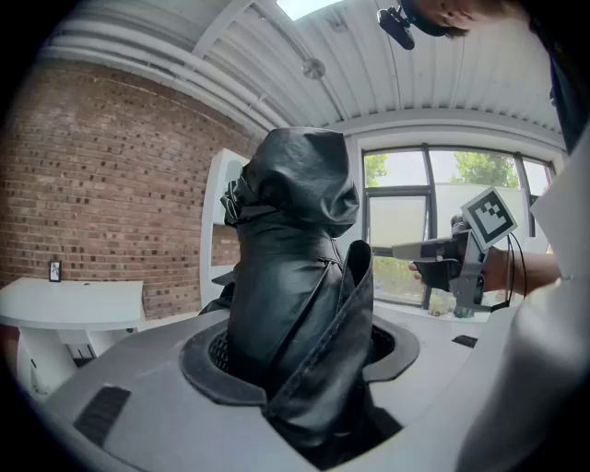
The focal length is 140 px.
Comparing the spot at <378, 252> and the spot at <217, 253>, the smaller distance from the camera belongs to the spot at <217, 253>.
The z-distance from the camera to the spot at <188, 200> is 106 cm.
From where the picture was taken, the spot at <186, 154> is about 98 cm away.
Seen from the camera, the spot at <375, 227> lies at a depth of 179 cm.
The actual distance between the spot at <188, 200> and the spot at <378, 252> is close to 224 cm.
